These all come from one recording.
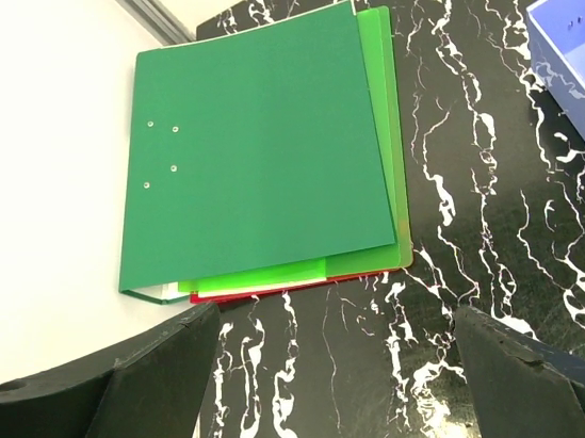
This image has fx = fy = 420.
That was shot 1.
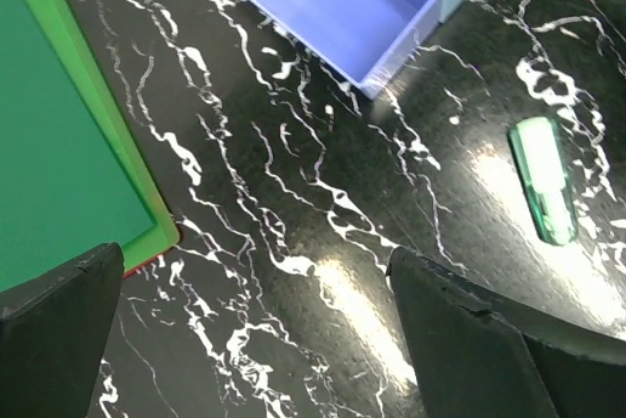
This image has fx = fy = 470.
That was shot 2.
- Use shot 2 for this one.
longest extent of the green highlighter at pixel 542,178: 8.6 cm
